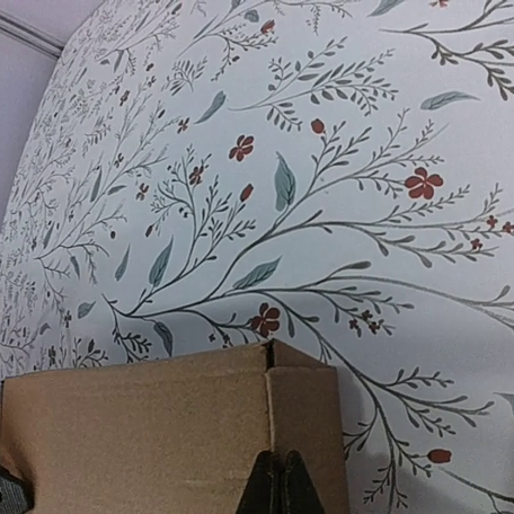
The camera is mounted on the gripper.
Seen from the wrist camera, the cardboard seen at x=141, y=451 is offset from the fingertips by 5 centimetres left.
